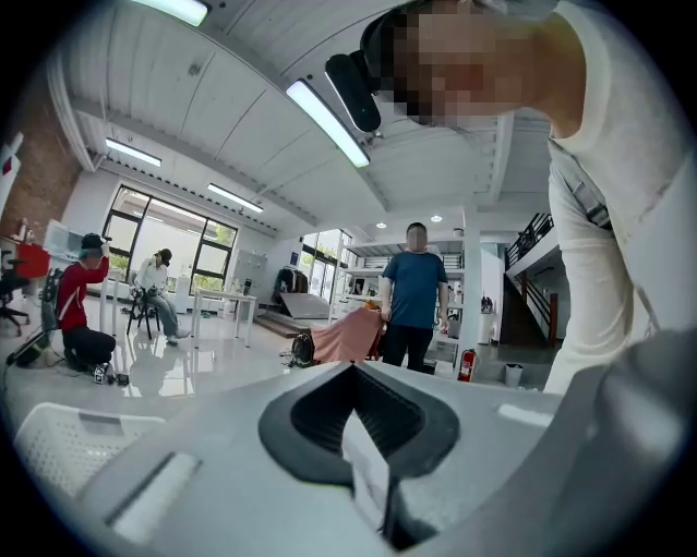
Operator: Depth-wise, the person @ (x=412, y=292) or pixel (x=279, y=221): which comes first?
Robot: the person @ (x=412, y=292)
